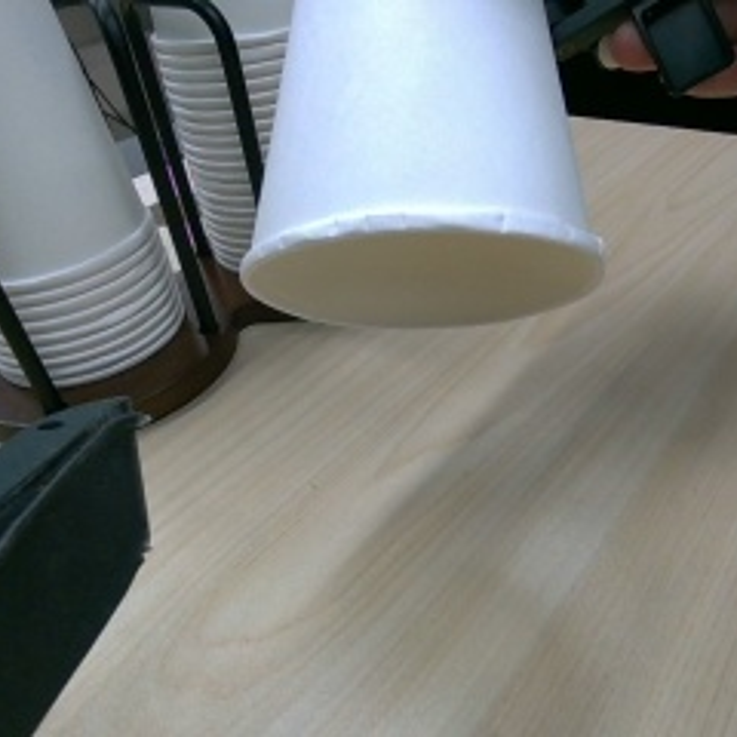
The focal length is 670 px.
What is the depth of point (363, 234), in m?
0.12
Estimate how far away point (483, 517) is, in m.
0.20
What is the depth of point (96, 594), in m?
0.08
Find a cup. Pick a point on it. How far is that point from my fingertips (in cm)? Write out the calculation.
Where the fingertips would meet: at (471, 413), depth ~ 11.4 cm
Cup: at (422, 219), depth ~ 11.9 cm
Ahead = object depth - fingertip depth = 11.9 - 11.4 = 0.5 cm
Right of the fingertips ~ -0.8 cm
Down from the fingertips ~ -3.4 cm
Distance = sqrt(ahead**2 + right**2 + down**2) = sqrt(0.5**2 + (-0.8)**2 + (-3.4)**2) = 3.5 cm
